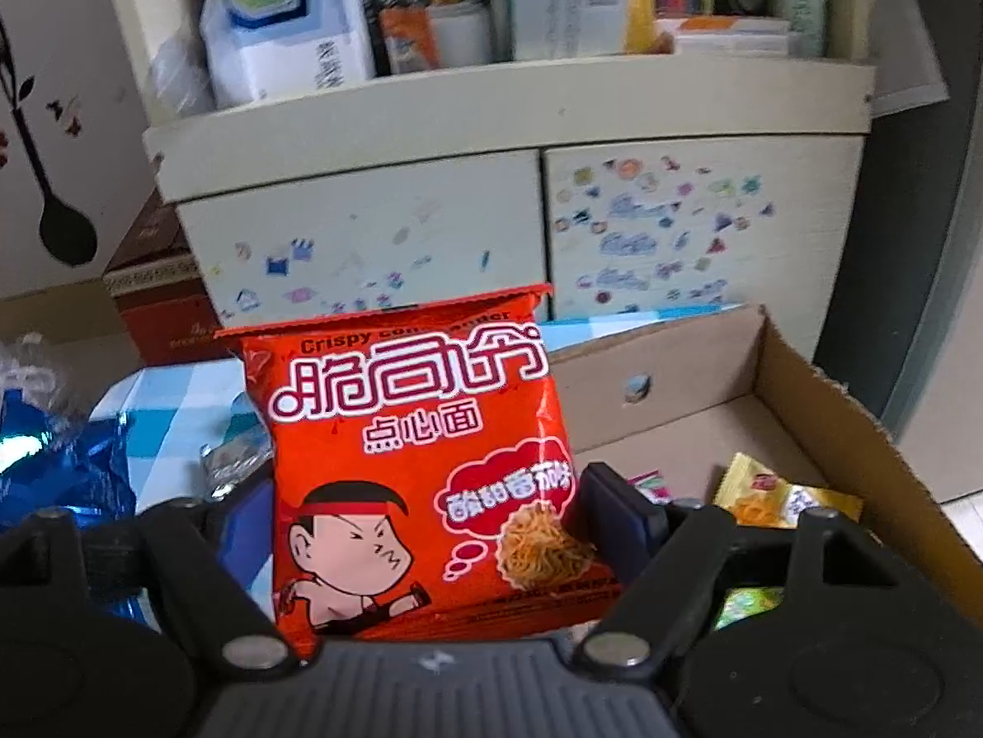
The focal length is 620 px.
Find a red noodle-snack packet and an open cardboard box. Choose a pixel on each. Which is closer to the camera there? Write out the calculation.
Red noodle-snack packet: at (419, 474), depth ≈ 12.2 cm
Open cardboard box: at (856, 432), depth ≈ 27.4 cm
Depths: 12.2 < 27.4
Answer: red noodle-snack packet
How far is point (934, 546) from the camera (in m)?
0.214
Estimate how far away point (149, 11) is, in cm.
35.4
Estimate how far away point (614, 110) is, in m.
0.374
